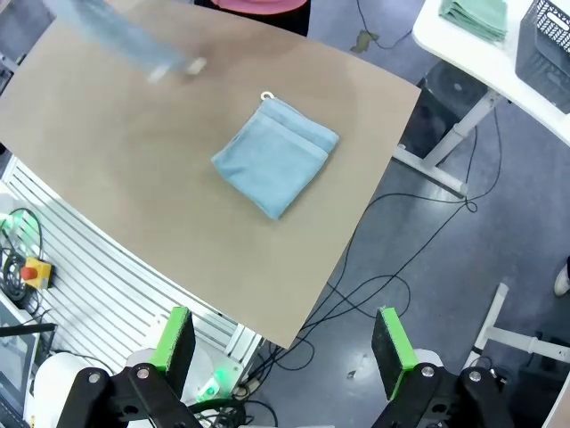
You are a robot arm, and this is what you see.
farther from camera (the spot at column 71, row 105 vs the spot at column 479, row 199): the spot at column 479, row 199
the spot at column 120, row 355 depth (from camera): 706 mm
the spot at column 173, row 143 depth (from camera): 637 mm
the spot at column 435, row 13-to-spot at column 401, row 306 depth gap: 731 mm
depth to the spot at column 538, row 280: 1342 mm
